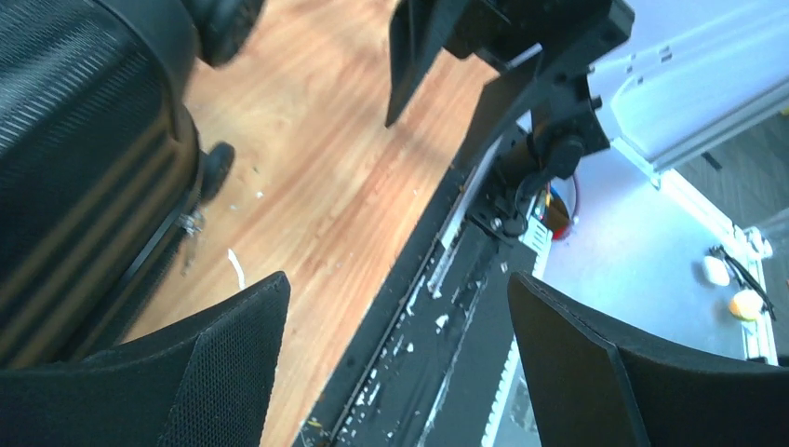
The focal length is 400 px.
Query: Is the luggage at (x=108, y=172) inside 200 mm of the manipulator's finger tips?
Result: Yep.
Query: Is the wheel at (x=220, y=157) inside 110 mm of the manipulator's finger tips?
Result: Nope.
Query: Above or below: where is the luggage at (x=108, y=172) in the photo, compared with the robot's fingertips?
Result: Above.
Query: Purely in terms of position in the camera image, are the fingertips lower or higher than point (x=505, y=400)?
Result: Higher.
